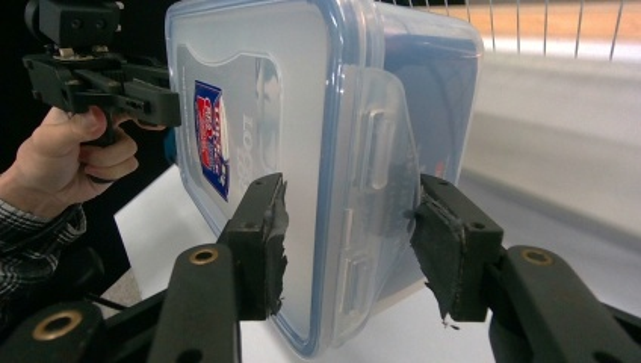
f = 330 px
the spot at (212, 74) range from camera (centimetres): 19.2
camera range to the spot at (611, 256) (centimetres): 20.6
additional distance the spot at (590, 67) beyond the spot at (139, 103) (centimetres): 7.3
